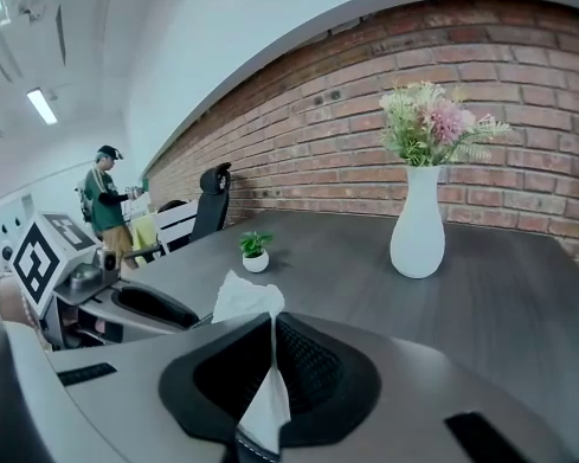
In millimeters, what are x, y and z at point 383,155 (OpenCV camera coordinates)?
(311, -247, 527)

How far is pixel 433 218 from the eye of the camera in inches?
10.20

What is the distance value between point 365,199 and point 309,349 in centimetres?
63.5

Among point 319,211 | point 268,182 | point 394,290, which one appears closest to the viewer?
point 394,290

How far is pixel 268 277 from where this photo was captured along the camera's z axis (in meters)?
0.396

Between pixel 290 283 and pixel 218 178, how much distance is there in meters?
0.713

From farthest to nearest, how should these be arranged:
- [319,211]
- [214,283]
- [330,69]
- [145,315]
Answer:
1. [319,211]
2. [330,69]
3. [214,283]
4. [145,315]

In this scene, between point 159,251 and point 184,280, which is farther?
point 159,251

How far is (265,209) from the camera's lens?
38.93 inches

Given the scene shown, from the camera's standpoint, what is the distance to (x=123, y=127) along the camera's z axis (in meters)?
2.578

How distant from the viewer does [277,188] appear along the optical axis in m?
0.872

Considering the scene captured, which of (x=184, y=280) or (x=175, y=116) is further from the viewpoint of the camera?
(x=175, y=116)

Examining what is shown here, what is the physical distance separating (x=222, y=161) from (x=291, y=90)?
26.33 inches

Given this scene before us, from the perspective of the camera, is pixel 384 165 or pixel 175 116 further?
pixel 175 116

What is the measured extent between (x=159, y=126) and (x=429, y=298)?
2101 millimetres

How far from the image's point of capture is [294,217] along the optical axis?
0.767 metres

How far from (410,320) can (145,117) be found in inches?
107.87

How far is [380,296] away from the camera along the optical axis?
0.939 ft

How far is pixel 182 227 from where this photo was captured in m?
1.233

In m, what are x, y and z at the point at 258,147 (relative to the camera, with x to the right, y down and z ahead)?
(-0.154, -0.428, 0.844)

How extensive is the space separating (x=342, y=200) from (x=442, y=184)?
35.0cm

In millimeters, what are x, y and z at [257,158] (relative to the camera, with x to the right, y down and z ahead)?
(-165, -383, 877)

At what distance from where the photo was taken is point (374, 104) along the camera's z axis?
0.472 meters
